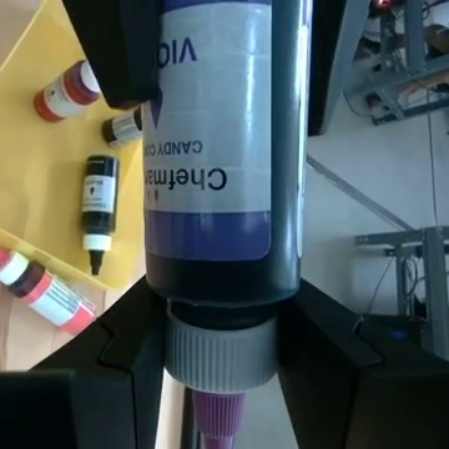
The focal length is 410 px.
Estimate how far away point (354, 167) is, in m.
3.046
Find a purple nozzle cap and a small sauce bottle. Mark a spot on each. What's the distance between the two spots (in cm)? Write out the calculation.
Purple nozzle cap: pixel (217, 407), depth ≈ 8.8 cm
Small sauce bottle: pixel (101, 181), depth ≈ 40.9 cm
Difference across the image ≈ 12.1 cm
Depth difference = 40.9 - 8.8 = 32.1 cm
Total distance = √(difference across the image² + depth difference²) = √(12.1² + 32.1²) = 34.3 cm
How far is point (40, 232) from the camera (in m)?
0.390
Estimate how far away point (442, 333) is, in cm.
233.1
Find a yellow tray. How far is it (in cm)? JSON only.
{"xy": [4, 181], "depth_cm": 37.1}
